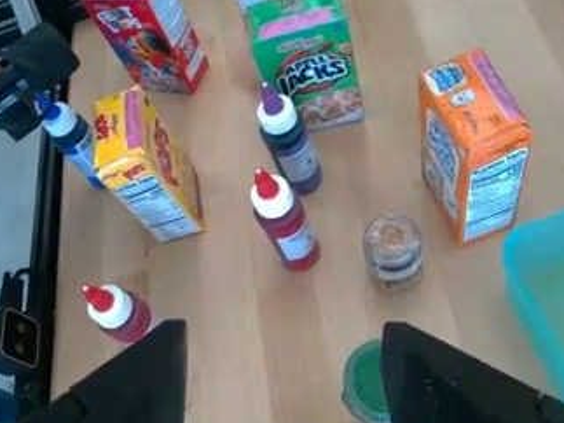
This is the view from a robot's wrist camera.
Q1. Which sideways direction is away from the yellow carton at (149, 161) for the gripper, left or right?
Options: right | left
A1. right

Q2. Would moving the gripper to the right take it away from the orange carton at (474, 145)?
Options: No | Yes
A2. No

Q3. Does forward motion of 16 inches put the gripper's fingertips on the near side of the point level with the yellow carton at (149, 161)?
Options: No | Yes
A3. No

